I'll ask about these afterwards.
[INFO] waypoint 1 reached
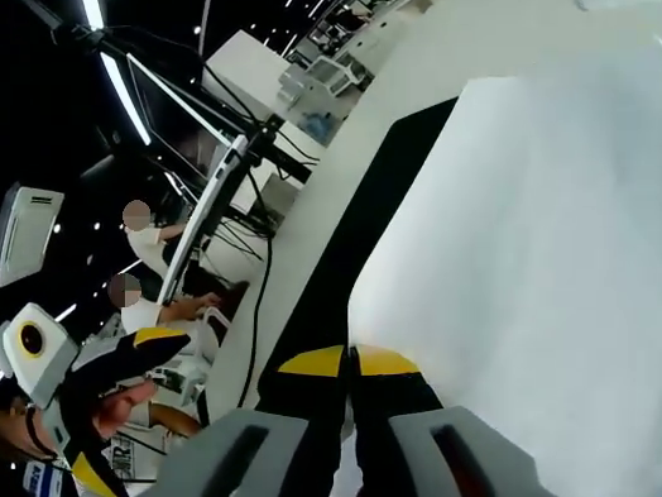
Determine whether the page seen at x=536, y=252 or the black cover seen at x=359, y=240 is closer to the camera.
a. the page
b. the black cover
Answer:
a. the page
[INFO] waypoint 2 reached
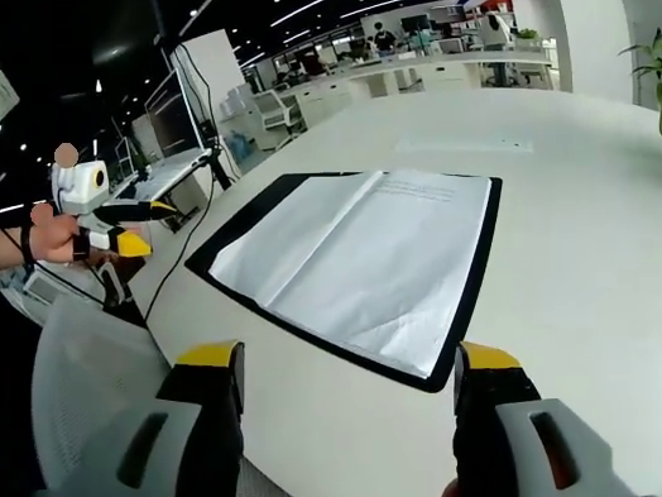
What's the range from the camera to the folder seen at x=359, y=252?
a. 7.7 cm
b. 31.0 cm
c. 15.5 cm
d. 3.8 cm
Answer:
b. 31.0 cm
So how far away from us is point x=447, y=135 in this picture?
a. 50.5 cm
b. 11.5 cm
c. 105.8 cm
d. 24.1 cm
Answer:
a. 50.5 cm
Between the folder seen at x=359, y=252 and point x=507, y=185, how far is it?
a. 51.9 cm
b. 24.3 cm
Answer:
b. 24.3 cm
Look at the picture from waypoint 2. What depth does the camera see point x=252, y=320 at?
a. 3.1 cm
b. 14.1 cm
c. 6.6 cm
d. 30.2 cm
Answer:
d. 30.2 cm
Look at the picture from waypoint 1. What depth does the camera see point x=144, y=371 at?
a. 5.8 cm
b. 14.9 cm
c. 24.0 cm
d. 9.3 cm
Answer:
b. 14.9 cm
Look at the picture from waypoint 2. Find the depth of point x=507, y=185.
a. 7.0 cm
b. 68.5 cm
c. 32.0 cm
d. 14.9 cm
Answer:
c. 32.0 cm
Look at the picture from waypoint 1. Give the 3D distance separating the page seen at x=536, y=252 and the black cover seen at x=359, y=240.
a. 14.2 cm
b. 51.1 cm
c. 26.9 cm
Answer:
a. 14.2 cm
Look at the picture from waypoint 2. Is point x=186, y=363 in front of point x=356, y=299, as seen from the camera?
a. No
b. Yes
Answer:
b. Yes
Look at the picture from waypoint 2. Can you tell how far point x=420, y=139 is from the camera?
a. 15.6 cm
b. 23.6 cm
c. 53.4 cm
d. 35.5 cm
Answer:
c. 53.4 cm
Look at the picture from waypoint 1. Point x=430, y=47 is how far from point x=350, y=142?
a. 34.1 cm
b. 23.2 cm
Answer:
b. 23.2 cm
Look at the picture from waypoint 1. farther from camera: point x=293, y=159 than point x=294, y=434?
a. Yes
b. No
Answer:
a. Yes
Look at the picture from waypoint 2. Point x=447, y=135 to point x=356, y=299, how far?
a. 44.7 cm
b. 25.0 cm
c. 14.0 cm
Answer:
a. 44.7 cm
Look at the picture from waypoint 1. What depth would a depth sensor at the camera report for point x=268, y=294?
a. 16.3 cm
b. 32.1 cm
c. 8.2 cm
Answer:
b. 32.1 cm
